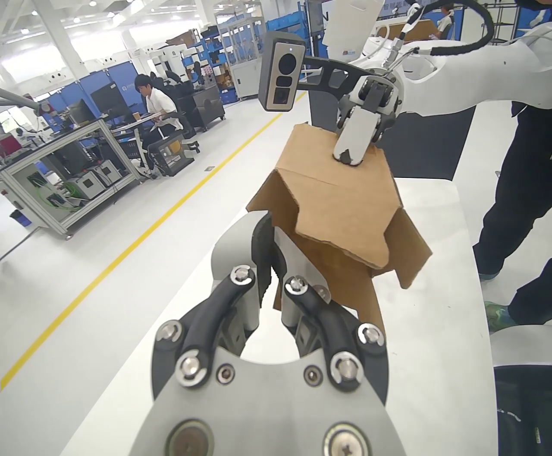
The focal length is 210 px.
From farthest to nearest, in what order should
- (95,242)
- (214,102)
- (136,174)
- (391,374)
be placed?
(214,102) → (136,174) → (95,242) → (391,374)

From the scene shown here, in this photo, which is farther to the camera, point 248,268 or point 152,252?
point 152,252

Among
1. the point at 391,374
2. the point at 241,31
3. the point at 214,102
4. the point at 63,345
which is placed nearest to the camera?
the point at 391,374

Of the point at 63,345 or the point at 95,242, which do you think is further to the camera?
the point at 95,242

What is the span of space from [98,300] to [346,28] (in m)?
2.24

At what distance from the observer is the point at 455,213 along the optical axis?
463mm

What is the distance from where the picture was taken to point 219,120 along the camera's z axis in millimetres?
4531

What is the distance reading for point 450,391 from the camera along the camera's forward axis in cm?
25.4

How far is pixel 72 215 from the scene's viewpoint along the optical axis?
2.26m

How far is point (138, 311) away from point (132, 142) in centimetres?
246.6

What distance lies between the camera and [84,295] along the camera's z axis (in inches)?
60.75

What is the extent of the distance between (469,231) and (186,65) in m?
5.39

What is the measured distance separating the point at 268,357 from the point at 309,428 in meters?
0.34

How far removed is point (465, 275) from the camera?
0.36 metres

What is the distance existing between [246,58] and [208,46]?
158.3cm

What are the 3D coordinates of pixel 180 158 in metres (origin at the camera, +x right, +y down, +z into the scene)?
(-1.269, -1.027, 2.907)

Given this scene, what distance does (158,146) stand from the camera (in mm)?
2639

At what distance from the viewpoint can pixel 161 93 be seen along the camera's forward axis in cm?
271.1

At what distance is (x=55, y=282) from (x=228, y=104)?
5.67 metres

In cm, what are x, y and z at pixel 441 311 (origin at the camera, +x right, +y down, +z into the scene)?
(28.8, 13.6, 32.9)

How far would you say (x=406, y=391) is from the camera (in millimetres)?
270

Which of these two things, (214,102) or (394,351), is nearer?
(394,351)

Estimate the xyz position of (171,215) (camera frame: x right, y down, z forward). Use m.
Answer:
(-0.988, -0.152, 2.072)
